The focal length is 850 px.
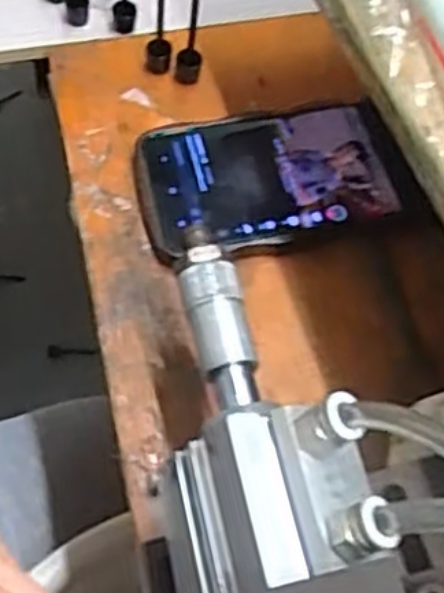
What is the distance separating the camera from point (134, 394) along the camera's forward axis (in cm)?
38.9

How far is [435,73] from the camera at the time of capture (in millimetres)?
308

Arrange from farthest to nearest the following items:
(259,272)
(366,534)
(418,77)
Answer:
(259,272) → (418,77) → (366,534)

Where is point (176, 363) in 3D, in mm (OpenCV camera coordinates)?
(-21, 28, 395)

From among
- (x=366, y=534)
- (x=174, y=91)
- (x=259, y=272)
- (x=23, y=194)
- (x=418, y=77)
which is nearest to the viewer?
(x=366, y=534)

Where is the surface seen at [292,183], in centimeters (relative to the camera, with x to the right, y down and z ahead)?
(3.6, -5.7, 43.3)

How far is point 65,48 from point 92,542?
29.2 centimetres

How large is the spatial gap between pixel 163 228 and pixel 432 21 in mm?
168

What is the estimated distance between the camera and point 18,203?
123.6 centimetres

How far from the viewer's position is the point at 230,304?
1.094 ft

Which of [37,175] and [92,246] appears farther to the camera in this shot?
[37,175]

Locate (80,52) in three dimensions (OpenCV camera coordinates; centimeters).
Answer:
(-8.2, -14.1, 47.8)

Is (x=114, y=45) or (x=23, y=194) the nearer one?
(x=114, y=45)

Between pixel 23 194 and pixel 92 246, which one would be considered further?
pixel 23 194

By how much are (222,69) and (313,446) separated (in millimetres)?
260

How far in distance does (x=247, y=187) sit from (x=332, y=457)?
0.175 m

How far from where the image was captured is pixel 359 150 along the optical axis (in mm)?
445

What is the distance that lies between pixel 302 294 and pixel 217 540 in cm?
15.2

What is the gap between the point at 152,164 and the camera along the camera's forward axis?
1.416 ft

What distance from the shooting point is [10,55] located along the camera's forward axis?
0.480m

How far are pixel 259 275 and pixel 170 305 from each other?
0.045m

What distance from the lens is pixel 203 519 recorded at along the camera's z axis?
0.303m

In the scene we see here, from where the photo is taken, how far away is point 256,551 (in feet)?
0.942
